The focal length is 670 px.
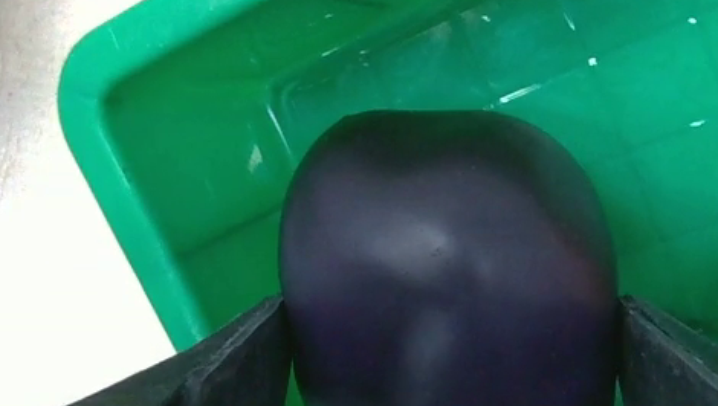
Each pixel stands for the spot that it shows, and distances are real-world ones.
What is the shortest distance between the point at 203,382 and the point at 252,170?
87 mm

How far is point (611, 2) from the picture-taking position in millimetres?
156

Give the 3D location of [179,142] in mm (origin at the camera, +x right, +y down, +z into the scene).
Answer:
(-40, -14, 161)

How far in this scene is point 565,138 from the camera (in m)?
0.168

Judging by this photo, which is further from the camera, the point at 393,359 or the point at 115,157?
the point at 115,157

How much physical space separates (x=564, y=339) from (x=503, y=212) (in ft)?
0.088

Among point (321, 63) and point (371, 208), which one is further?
point (321, 63)

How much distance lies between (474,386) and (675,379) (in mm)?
37

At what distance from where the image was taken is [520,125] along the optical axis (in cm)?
14.3

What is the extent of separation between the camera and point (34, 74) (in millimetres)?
231

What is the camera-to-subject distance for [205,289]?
154 millimetres

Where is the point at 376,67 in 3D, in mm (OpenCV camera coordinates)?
(6, -37, 184)

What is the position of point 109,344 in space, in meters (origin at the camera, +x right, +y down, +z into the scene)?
(-0.086, 0.050, 0.249)

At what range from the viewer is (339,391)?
5.25 inches

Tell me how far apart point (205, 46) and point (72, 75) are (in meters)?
0.028

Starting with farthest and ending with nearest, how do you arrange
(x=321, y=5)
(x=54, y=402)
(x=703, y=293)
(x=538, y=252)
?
(x=54, y=402), (x=703, y=293), (x=321, y=5), (x=538, y=252)

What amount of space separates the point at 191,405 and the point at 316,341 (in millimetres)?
40

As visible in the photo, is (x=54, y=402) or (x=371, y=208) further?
(x=54, y=402)

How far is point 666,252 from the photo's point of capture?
16.4cm

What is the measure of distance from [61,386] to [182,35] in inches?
7.08

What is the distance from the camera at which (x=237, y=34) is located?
0.462ft

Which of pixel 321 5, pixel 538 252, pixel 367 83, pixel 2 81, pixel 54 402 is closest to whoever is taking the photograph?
pixel 538 252

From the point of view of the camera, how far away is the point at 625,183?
16.5cm
